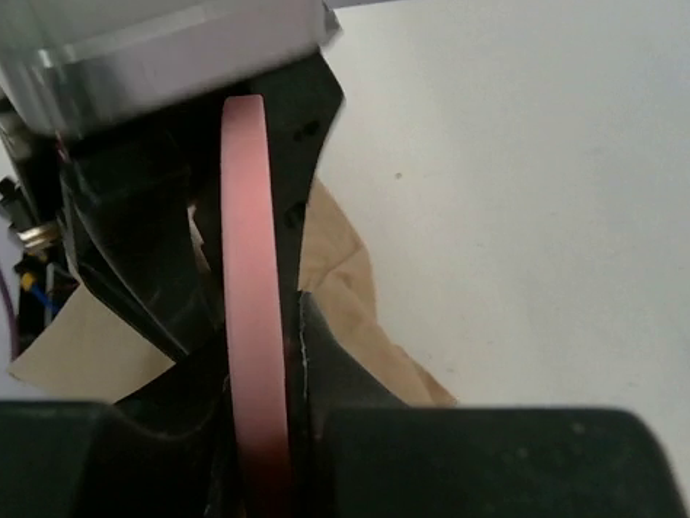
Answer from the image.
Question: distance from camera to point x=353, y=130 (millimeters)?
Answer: Approximately 601 millimeters.

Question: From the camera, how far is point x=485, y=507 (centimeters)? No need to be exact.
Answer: Approximately 3 centimeters.

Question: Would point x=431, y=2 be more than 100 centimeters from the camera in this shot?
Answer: No.

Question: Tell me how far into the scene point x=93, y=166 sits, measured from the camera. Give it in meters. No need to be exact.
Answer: Approximately 0.11 meters.

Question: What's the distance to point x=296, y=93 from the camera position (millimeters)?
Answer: Approximately 131 millimeters.

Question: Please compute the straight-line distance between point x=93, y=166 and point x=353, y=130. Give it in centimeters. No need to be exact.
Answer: Approximately 51 centimeters.

